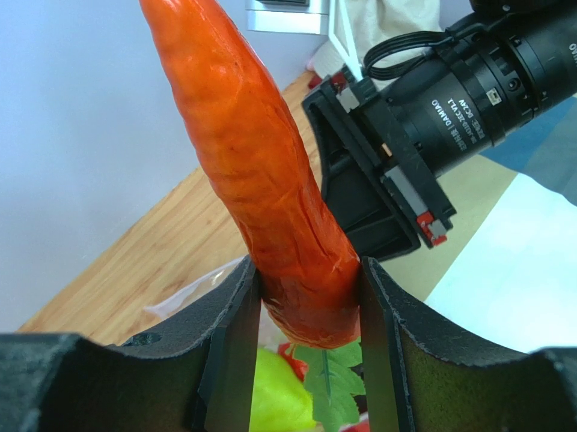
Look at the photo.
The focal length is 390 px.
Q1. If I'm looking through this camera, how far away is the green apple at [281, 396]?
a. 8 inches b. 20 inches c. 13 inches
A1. c. 13 inches

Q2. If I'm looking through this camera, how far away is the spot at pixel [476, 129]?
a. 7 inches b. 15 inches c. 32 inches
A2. a. 7 inches

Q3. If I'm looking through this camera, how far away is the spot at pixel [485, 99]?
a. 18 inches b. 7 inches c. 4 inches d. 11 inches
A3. b. 7 inches

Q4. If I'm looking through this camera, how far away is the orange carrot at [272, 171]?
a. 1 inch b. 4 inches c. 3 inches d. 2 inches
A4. b. 4 inches

